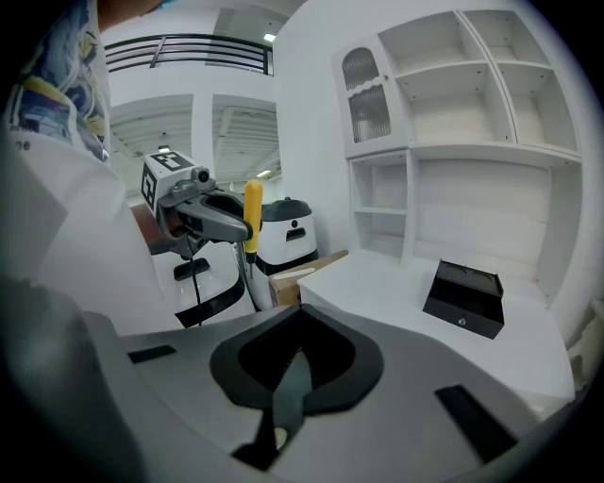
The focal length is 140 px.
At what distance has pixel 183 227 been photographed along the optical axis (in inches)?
6.63

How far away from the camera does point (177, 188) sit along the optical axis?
14.9 centimetres

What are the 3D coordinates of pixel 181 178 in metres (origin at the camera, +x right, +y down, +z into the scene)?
(-0.174, -0.089, 0.158)

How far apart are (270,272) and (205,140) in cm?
140.9

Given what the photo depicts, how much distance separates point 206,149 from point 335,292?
5.301ft

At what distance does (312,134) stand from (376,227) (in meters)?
0.921

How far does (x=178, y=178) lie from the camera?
0.154 metres

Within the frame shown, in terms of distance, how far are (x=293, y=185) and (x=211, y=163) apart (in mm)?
842

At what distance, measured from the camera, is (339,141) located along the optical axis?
86.8 cm

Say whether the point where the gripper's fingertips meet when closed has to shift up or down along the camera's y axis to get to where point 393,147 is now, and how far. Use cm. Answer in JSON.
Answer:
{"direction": "up", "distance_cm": 40.4}

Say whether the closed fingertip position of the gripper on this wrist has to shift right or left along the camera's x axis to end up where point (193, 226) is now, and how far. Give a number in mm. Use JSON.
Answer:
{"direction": "left", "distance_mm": 130}

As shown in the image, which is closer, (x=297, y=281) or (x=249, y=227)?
(x=249, y=227)

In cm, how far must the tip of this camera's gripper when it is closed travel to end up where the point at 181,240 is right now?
19.7

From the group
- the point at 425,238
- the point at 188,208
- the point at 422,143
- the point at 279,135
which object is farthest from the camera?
the point at 279,135

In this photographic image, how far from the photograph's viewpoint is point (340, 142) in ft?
2.834

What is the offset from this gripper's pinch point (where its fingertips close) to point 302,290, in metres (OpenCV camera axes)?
(0.003, 0.146, 0.452)

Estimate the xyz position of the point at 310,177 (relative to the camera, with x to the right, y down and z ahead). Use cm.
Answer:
(5.6, -55.4, 118.7)

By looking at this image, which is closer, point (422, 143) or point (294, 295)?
point (422, 143)

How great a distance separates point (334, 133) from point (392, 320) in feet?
3.735

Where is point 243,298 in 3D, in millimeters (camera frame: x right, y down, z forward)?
(-354, 343, 777)

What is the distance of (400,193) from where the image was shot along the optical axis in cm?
65.1

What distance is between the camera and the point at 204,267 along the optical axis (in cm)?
62.9

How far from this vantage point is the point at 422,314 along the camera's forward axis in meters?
0.310

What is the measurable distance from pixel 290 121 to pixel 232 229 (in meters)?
1.621

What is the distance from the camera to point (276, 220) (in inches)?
35.23

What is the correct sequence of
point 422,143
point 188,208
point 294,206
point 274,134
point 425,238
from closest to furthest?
point 188,208 < point 422,143 < point 425,238 < point 294,206 < point 274,134

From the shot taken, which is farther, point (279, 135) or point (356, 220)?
point (279, 135)
